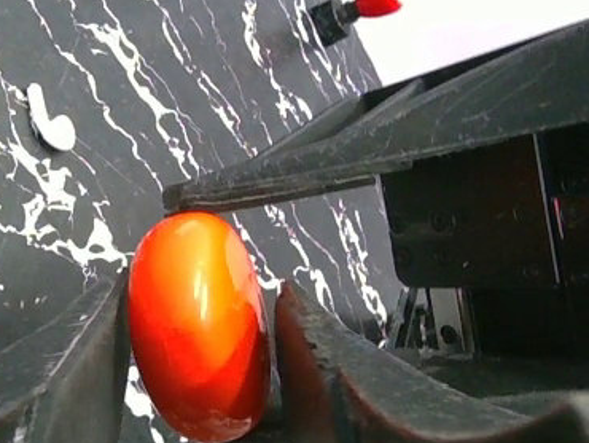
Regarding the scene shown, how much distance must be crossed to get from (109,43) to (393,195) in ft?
0.675

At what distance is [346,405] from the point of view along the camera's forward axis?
77 mm

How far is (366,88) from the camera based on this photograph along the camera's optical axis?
67.4 cm

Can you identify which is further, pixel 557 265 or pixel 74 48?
pixel 74 48

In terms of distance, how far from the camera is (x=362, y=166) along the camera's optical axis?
0.136m

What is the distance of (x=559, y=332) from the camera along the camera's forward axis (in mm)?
169

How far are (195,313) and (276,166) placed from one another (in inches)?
1.52

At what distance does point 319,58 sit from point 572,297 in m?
0.451

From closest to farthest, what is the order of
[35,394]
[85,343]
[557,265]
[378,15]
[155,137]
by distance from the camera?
[35,394], [85,343], [557,265], [155,137], [378,15]

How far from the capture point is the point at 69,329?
4.09 inches

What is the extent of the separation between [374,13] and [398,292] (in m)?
0.257

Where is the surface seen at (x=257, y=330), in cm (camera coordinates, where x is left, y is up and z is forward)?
(0.8, -2.2, 12.7)

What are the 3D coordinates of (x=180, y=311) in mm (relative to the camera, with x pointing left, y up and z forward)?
(22, -17, 116)

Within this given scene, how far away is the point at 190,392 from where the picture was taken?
0.383 ft

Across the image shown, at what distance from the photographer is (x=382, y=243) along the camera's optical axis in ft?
1.933

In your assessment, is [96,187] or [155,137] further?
[155,137]

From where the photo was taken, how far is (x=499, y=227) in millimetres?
172

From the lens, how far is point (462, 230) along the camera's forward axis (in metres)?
0.180

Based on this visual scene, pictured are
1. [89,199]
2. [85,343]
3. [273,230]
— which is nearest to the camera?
[85,343]

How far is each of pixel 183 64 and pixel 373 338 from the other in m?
0.267

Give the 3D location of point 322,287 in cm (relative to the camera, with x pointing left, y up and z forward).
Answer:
(-1.9, -4.8, 46.4)

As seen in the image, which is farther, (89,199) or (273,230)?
(273,230)

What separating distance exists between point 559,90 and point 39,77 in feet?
0.747
